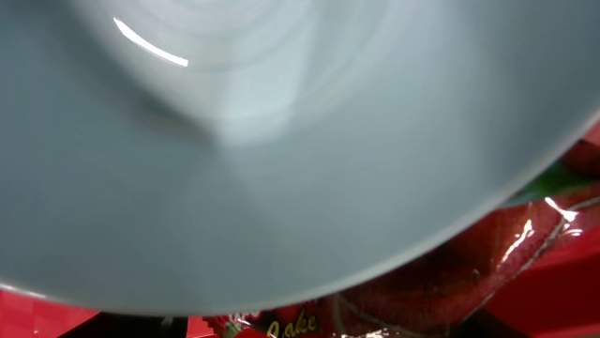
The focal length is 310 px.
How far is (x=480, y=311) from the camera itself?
65 millimetres

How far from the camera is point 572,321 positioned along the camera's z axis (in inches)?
3.43

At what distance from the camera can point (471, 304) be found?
2.68 inches

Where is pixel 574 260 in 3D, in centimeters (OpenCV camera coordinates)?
(8.7, 2.9, 9.6)

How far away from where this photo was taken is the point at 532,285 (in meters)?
0.10

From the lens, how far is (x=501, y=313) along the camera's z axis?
0.310 ft

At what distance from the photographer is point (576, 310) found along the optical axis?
8.8 centimetres

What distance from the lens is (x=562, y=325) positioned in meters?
0.09

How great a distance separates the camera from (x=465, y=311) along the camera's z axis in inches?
2.65

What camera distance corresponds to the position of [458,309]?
0.229ft
